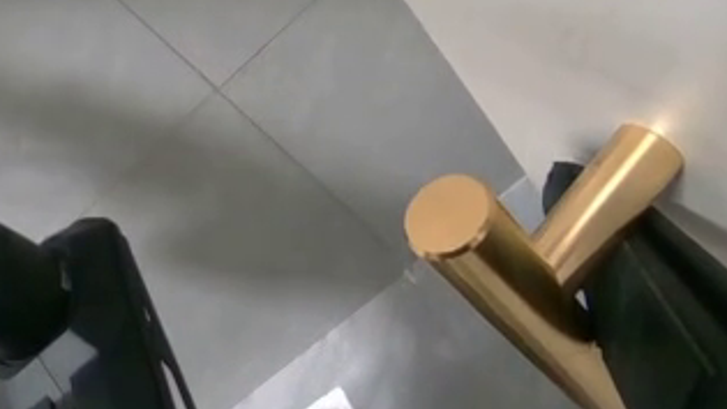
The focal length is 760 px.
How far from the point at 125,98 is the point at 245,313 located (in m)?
0.35

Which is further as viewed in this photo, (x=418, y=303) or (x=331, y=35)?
(x=418, y=303)

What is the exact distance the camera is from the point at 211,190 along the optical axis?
74.6cm

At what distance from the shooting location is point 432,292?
945 millimetres

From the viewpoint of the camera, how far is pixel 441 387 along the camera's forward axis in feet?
2.89

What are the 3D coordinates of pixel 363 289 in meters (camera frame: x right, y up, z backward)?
(-0.004, -0.105, -0.955)

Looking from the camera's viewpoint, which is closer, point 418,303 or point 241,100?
point 241,100

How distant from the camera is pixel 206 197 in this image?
75.1 cm

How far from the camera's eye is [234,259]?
32.65 inches

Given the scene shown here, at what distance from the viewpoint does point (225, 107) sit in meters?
0.69

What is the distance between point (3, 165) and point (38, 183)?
0.125 feet

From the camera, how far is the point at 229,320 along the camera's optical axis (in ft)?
2.94

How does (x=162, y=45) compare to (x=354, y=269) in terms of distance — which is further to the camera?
(x=354, y=269)

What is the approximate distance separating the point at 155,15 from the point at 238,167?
192 millimetres

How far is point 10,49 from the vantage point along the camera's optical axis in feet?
1.84

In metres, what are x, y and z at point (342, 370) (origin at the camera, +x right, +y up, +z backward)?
(-0.029, -0.206, -0.958)

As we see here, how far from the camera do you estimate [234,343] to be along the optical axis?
0.93 metres

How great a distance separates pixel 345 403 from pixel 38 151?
0.49 meters

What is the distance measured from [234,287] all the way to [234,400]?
0.23 m

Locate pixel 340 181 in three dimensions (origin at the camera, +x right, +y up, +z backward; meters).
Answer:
(-0.027, 0.025, -0.812)

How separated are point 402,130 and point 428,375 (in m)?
0.29
